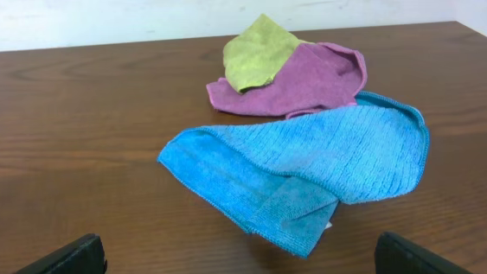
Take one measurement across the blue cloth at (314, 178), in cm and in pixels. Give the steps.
Real size ≈ 23.3 cm
Edge pixels: (209, 201), (425, 154)
Size in pixels = √((425 − 209)² + (201 − 154)²) = 221 px
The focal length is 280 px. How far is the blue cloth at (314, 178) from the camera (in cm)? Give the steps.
Distance from the camera = focal length × real size / size in pixels = 280 × 23.3 / 221 = 29.5 cm
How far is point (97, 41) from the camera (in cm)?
57.6
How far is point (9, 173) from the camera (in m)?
0.31
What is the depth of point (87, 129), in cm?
36.7
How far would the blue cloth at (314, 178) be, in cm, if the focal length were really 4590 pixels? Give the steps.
Distance from the camera = focal length × real size / size in pixels = 4590 × 23.3 / 221 = 483.9 cm
